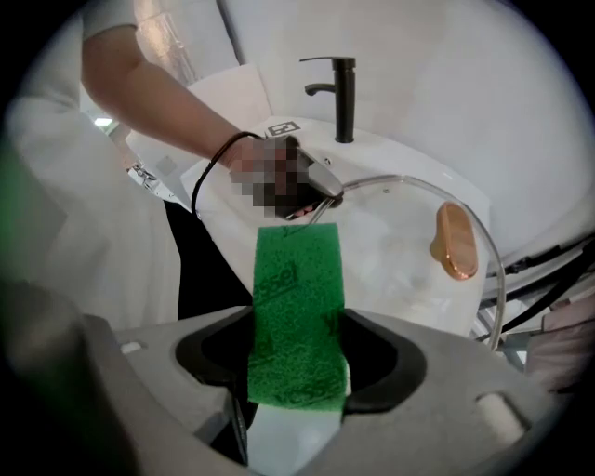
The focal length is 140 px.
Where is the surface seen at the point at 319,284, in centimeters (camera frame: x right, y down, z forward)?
(1.5, 3.4, 9.8)

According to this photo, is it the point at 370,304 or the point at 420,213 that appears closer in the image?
the point at 370,304

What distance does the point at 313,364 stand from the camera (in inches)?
3.11

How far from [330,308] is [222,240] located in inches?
6.89

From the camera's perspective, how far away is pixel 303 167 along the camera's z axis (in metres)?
0.17

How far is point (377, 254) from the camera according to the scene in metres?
0.16

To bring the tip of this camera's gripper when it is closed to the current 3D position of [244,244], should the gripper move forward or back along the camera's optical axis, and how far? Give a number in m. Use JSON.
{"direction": "forward", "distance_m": 0.081}

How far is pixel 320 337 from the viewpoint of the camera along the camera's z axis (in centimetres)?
8.7

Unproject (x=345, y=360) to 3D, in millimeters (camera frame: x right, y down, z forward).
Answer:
(34, 90, 80)

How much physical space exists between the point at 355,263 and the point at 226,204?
0.23 m

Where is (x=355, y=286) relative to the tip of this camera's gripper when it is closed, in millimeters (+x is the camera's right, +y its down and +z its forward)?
(72, 4, 42)

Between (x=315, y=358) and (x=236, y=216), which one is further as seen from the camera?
(x=236, y=216)

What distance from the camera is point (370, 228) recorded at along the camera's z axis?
0.18 metres

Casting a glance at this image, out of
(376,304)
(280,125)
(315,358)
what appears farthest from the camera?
(280,125)

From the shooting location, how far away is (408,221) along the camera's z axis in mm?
171

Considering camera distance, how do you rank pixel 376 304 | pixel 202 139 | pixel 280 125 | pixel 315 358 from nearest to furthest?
pixel 315 358
pixel 376 304
pixel 202 139
pixel 280 125

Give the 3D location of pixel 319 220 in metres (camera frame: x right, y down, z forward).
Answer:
(0.029, -0.022, 0.189)

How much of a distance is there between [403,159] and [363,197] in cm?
14.4

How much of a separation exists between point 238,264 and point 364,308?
0.16m

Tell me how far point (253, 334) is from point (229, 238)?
144mm

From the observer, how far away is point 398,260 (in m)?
0.15

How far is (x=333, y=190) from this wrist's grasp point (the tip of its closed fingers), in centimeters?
14.0

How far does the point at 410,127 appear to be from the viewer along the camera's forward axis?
200 millimetres

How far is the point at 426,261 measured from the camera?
14.1 cm

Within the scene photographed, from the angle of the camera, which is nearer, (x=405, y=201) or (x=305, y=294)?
(x=305, y=294)

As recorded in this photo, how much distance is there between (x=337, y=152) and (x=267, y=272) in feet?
0.94

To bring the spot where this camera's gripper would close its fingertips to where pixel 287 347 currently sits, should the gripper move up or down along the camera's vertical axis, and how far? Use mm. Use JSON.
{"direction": "down", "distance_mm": 26}
